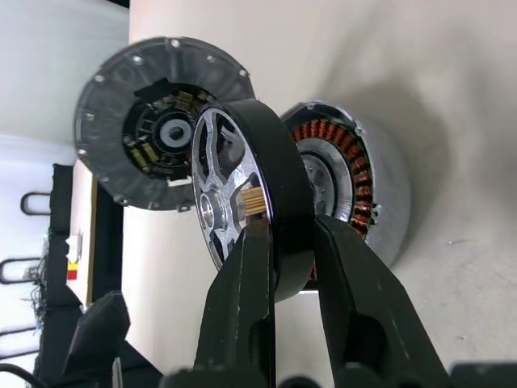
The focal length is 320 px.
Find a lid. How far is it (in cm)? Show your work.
Location: (162, 133)
Endpoints: (110, 194), (198, 41)
Size in the image = √((198 - 110)² + (194 - 41)²) = 177 px
Real size ≈ 7.9 cm
Distance from the camera = focal length · real size / size in the image = 320 · 7.9 / 177 = 14.3 cm
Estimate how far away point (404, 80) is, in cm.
15.1
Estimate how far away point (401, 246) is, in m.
0.146
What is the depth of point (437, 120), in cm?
13.7
